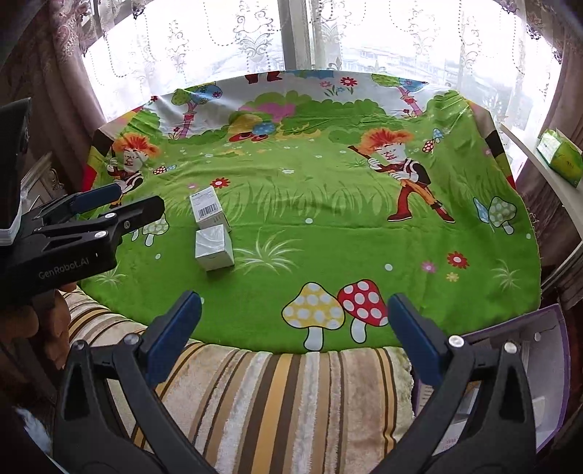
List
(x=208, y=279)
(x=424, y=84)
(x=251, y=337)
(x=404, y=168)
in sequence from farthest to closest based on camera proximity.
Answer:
(x=424, y=84) > (x=404, y=168) > (x=208, y=279) > (x=251, y=337)

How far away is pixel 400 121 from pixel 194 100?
54.9 centimetres

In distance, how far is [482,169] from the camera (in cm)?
27.9

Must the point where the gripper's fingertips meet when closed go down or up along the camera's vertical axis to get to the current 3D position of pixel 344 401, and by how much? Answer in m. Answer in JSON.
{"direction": "down", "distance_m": 0.084}

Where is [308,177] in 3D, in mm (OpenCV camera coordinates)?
(23, -83, 370)

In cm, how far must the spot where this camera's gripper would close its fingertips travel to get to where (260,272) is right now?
13.9

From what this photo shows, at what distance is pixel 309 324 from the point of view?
0.215 meters

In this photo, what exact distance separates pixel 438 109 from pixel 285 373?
529 mm

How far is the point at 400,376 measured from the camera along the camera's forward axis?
5.65 inches

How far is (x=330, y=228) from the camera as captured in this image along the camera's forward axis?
0.296 meters

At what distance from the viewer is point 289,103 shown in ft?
1.664

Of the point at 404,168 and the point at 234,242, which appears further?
the point at 404,168

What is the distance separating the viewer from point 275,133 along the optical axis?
19.31 inches

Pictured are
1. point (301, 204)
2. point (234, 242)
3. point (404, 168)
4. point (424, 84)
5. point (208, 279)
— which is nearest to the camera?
point (208, 279)

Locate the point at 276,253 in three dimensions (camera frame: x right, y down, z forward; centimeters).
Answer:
(-2.3, 3.4, 27.7)

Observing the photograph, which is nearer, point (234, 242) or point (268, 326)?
point (268, 326)

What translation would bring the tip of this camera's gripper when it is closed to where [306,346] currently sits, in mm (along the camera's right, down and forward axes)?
(11, 82, 70)

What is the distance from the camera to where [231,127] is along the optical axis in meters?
0.512

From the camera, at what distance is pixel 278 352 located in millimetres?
198

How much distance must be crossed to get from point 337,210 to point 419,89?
46.5cm

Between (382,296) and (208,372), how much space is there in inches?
7.44

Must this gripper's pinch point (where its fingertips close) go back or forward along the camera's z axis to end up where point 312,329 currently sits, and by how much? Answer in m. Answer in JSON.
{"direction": "forward", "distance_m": 0.082}

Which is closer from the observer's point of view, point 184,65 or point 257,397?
point 257,397

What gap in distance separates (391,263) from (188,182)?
1.256 ft

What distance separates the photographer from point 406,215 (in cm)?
29.7

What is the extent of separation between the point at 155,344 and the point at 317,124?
514 millimetres

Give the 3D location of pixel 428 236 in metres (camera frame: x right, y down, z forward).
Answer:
(0.185, 0.013, 0.271)
